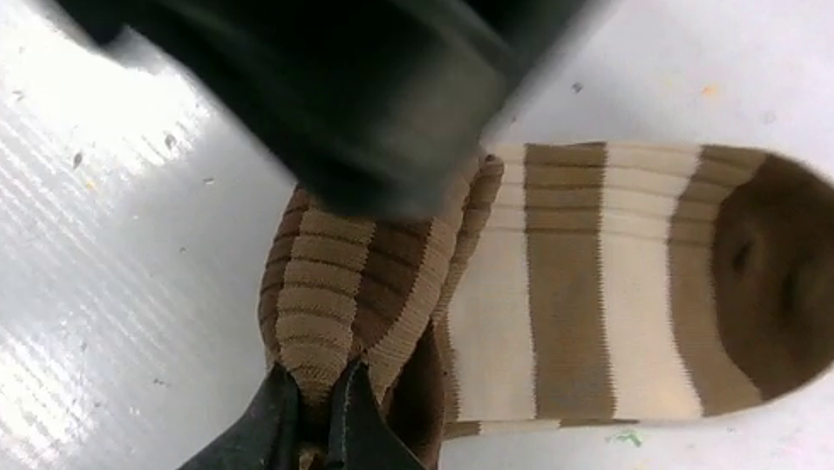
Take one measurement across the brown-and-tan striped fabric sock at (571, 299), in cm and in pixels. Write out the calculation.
Real span ≈ 7.9 cm
Endpoints: (542, 146), (595, 422)
Span in pixels = √((595 − 542)² + (422 − 146)²) = 281 px
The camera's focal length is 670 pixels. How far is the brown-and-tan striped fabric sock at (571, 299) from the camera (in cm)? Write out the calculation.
Distance from the camera = focal length × real span ÷ span in pixels = 670 × 7.9 ÷ 281 = 18.8 cm
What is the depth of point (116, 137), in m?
0.17
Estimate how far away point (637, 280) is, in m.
0.19
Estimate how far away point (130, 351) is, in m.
0.17
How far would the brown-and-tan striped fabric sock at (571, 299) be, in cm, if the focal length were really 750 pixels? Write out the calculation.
Distance from the camera = focal length × real span ÷ span in pixels = 750 × 7.9 ÷ 281 = 21.1 cm
